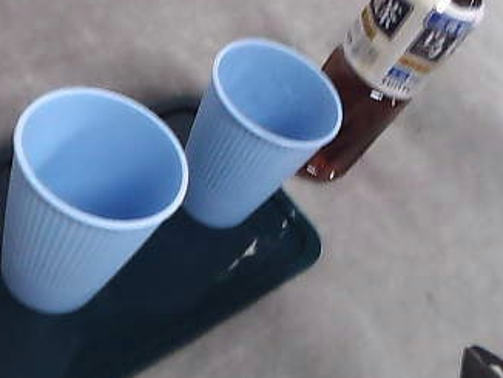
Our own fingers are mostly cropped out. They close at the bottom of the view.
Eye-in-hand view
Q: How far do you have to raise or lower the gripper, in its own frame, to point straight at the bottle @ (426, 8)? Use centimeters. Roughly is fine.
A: Go 3 centimeters up.
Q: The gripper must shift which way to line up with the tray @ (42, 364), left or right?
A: Should be left.
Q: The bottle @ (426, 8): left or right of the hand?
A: Right, I think.
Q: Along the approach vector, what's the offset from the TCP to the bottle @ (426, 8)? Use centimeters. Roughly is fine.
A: 33 centimeters in the pointing direction.
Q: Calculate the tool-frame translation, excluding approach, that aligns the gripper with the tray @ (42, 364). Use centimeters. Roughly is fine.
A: Go 10 centimeters left and 14 centimeters down.
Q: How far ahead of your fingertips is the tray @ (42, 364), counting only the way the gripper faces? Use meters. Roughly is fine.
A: Something like 0.21 meters.
